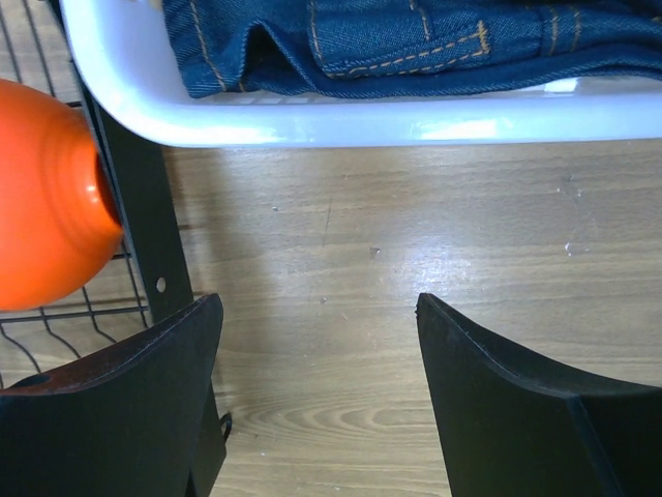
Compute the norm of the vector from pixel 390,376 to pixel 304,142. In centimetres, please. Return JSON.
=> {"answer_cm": 19.7}
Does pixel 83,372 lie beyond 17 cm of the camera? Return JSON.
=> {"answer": false}
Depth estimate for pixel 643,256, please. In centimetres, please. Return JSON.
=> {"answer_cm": 24.3}
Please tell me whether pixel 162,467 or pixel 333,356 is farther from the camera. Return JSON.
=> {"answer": "pixel 333,356"}
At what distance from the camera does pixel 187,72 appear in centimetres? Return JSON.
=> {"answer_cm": 15.1}
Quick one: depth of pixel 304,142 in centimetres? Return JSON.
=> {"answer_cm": 14.0}
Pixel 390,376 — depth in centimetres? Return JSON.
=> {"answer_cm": 28.3}
